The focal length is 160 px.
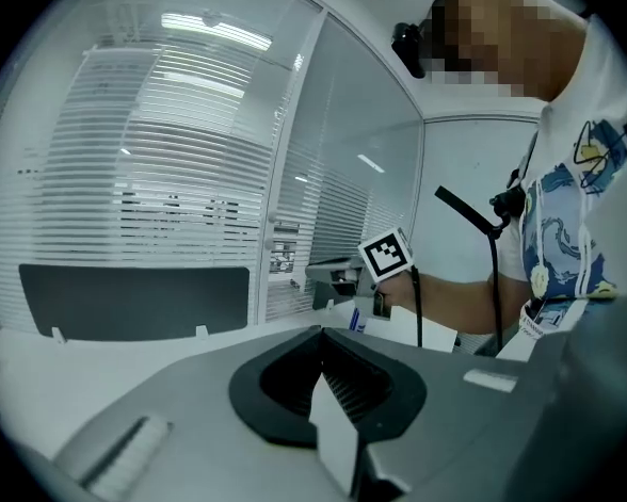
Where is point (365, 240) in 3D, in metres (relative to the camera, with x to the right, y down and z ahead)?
(0.291, -0.060, 0.878)

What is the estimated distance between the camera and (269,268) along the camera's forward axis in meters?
0.57

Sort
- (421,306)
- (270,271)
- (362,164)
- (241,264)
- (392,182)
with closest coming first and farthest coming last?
1. (421,306)
2. (241,264)
3. (270,271)
4. (362,164)
5. (392,182)

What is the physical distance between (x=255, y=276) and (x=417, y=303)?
1.629 ft

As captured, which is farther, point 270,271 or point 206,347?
point 270,271

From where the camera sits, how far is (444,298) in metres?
0.23

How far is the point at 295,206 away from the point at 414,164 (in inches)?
44.34

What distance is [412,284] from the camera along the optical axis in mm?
247

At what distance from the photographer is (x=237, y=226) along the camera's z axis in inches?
19.23

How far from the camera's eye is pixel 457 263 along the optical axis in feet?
3.05

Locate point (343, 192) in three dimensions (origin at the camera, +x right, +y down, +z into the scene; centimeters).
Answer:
(13.9, -27.1, 70.7)

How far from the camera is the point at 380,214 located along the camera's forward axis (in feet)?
3.00

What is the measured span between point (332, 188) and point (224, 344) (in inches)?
28.35

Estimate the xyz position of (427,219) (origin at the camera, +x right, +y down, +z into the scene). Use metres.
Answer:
(0.913, -0.259, 1.115)

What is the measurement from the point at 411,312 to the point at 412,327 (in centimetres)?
16.2

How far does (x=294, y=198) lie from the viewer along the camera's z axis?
1.904 feet

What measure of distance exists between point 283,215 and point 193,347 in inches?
20.86

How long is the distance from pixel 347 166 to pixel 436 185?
91.2 centimetres

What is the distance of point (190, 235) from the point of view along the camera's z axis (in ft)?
1.34

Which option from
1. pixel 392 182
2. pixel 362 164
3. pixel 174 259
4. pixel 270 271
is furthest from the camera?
pixel 392 182

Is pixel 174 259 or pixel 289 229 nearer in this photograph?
pixel 174 259

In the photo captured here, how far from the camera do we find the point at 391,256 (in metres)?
0.22

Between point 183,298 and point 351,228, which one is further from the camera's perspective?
point 351,228
